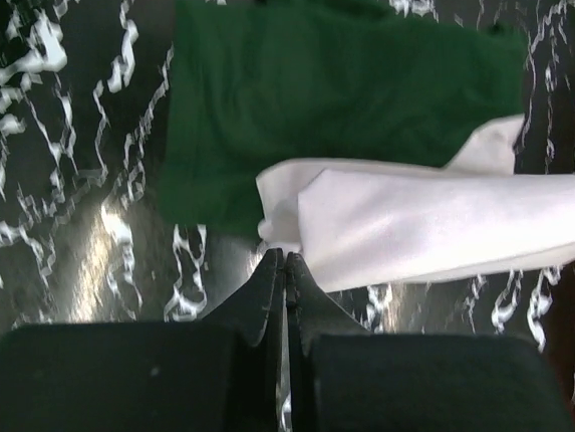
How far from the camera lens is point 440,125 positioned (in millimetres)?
333

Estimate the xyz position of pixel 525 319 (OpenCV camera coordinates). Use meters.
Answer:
(0.228, 0.100, 0.370)

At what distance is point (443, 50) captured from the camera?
0.321 meters

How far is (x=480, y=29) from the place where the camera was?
0.360 m

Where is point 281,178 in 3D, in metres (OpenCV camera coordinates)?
(-0.004, -0.025, 0.260)

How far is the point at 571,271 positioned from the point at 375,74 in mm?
279

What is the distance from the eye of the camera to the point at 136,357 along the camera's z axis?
0.035 meters

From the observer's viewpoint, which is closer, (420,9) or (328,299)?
(328,299)

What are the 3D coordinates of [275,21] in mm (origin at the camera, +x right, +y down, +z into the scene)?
(-9, -150, 301)

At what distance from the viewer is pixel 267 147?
30.4cm

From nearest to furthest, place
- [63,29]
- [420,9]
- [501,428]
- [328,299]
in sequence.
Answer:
[501,428] < [328,299] < [63,29] < [420,9]

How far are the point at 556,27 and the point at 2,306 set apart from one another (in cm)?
54.0

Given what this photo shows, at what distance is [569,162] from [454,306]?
0.189m

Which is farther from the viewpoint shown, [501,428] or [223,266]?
[223,266]

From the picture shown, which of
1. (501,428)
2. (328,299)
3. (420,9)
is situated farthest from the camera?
(420,9)

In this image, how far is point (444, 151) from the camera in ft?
1.100

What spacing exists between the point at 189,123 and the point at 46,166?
106 mm

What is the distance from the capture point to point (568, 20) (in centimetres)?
38.2

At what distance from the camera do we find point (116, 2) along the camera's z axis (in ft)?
0.958

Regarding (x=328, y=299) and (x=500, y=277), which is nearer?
(x=328, y=299)

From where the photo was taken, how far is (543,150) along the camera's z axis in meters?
0.375

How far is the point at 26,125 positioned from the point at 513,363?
33.0cm

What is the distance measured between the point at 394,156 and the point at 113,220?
0.748 ft
